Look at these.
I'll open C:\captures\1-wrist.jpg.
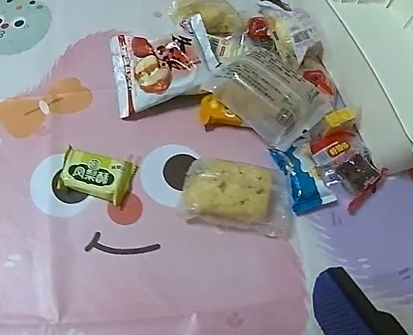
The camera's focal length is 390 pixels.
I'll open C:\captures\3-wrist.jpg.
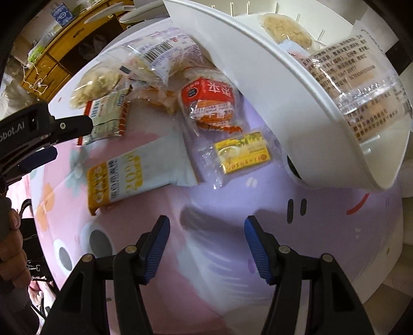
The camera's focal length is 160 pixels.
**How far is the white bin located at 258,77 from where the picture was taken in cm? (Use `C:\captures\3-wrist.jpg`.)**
9.6 cm

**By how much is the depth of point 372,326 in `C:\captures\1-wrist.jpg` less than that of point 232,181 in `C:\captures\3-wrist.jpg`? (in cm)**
5.5 cm

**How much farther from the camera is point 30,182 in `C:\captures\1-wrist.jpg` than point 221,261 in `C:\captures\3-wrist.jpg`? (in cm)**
22.7 cm

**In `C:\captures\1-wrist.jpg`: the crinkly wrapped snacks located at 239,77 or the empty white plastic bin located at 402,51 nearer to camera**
the crinkly wrapped snacks

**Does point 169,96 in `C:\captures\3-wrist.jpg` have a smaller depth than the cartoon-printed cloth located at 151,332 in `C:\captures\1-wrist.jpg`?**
yes

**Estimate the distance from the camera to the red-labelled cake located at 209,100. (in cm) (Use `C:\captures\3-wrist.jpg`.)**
11.9 cm

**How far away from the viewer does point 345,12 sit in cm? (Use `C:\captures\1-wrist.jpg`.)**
57.0 cm

